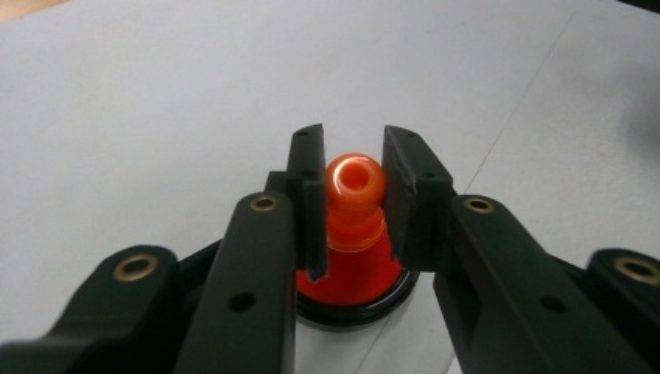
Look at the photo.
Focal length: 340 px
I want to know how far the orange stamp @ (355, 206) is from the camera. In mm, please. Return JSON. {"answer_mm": 100}
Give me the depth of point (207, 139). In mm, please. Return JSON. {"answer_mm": 178}
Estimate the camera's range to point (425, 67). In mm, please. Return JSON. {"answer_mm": 237}
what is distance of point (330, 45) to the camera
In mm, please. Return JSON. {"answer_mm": 240}
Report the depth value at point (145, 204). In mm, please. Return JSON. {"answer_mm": 152}
